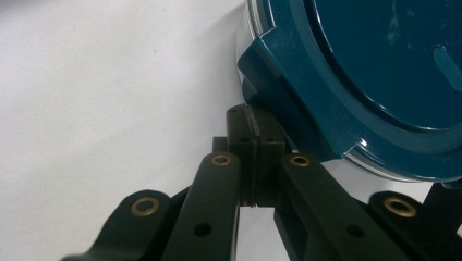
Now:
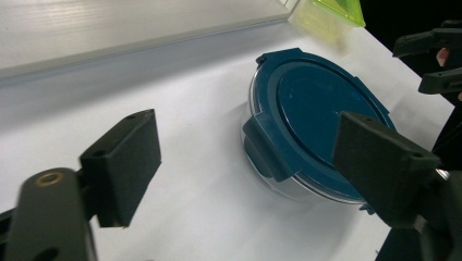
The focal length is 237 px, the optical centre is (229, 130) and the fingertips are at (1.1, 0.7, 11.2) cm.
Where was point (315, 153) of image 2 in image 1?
[379, 107]
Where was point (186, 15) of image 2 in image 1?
out of view
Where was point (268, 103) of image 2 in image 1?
[289, 7]
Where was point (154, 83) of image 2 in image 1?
out of view
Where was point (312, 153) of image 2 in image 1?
[372, 107]
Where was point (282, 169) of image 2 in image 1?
[319, 142]
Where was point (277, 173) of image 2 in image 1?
[310, 149]
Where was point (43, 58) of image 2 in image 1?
out of view
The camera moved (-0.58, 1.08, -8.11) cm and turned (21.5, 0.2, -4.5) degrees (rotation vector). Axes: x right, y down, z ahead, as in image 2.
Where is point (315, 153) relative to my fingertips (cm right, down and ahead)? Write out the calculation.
Same point in image 1: (379, 107)
Lens distortion: small
Without the rotation = (379, 107) rotated by (-21.5, -0.2, 4.5) degrees = (382, 210)
Disparity in x = 382 - 315 = 67 px
Pixels from centre = 382 - 229 = 153 px
Depth = (focal length * move right - pixels from centre * move ahead) / disparity = (237 * (-0.58) - 153 * (-8.11)) / 67 = (-137.46 - (-1240.83)) / 67 = 1103.37 / 67 = 16.5 cm
Right of the camera = (x - centre x) * depth / focal length = (315 - 229) * 16.5 / 237 = 6.0 cm
Down from the camera = (y - centre y) * depth / focal length = (153 - 130) * 16.5 / 237 = 1.6 cm
Offset = (right, down, depth) - fingertips = (6.0, 1.6, 16.5) - (1.1, 0.7, 11.2) = (4.9, 0.9, 5.3) cm
Is that point where the fingertips would close? no
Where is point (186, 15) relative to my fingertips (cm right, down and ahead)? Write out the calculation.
Same point in image 1: out of view, so can't triangulate
Depth by eye: about 28.8 cm
Right of the camera = (x - centre x) * depth / focal length = (186 - 229) * 28.8 / 237 = -5.2 cm
Down from the camera = (y - centre y) * depth / focal length = (15 - 130) * 28.8 / 237 = -14.0 cm
Offset = (right, down, depth) - fingertips = (-5.2, -14.0, 28.8) - (1.1, 0.7, 11.2) = (-6.3, -14.7, 17.6) cm
Is that point where the fingertips would close? no
